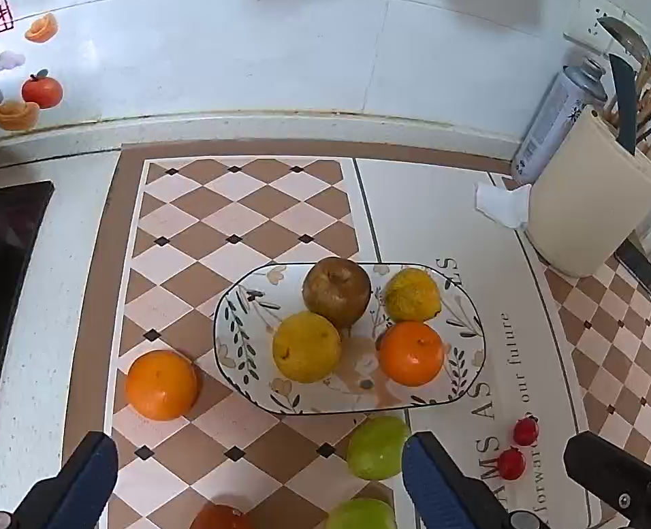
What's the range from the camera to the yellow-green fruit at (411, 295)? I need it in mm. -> 401 mm
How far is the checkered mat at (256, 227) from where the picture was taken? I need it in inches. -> 19.3 in
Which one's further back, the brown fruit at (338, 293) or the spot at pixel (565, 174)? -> The spot at pixel (565, 174)
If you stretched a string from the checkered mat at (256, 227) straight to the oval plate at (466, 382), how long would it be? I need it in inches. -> 11.5 in
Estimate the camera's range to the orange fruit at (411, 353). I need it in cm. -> 36.8 cm
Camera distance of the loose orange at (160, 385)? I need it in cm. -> 32.0 cm
